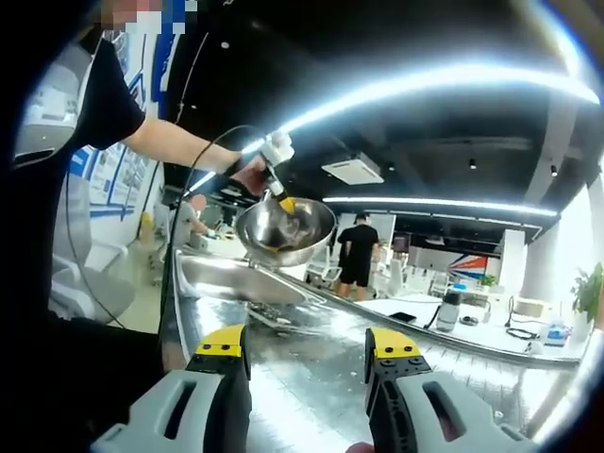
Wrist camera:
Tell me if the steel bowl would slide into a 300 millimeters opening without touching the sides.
Yes.
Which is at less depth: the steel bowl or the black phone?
The steel bowl.
